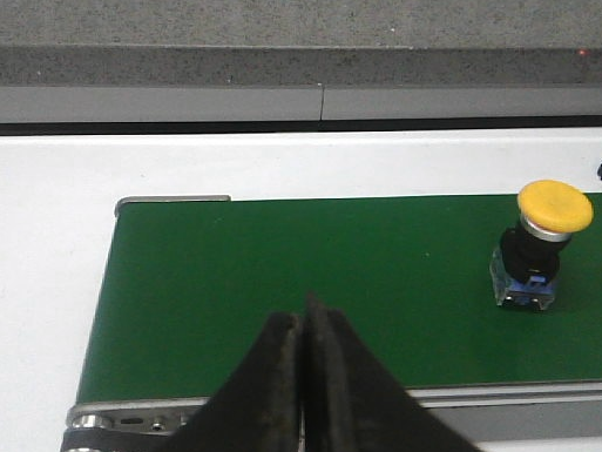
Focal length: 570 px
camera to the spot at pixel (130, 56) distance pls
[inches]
19.9 in
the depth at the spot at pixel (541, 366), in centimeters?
32.4 cm
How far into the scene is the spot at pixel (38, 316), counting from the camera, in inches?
16.4 in
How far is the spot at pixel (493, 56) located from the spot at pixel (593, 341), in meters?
0.290 m
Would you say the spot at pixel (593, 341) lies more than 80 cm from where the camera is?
No
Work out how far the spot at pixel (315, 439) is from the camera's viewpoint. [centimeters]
10.3 cm
